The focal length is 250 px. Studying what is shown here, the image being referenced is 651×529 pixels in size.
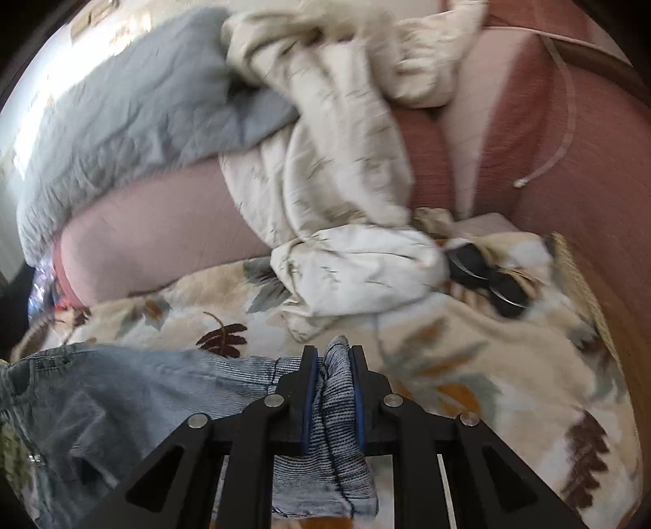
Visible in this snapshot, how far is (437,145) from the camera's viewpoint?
32.1 centimetres

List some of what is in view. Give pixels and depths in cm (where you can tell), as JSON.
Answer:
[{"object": "cream leaf-print sheet", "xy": [337, 203], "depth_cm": 26.4}, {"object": "pants", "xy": [122, 390]}]

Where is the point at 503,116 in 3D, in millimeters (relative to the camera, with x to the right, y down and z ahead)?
(262, -256, 241)

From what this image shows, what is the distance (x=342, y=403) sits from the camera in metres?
0.10

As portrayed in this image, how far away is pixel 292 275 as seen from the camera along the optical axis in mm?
256

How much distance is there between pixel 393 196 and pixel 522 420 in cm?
24.9

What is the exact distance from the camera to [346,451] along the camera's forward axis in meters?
0.09

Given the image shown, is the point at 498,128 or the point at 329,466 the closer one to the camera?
the point at 329,466

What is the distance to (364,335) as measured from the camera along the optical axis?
22.7cm

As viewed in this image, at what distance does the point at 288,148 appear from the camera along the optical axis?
24.9 cm

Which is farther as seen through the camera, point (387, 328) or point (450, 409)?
point (387, 328)

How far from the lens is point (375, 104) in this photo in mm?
204

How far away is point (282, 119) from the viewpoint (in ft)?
0.79

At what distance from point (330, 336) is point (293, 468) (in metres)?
0.15

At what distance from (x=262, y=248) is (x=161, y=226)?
15.4 cm

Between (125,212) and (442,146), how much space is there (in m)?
0.50

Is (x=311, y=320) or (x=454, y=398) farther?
(x=311, y=320)

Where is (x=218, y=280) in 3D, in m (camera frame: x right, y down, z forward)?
(-0.144, -0.008, 0.302)
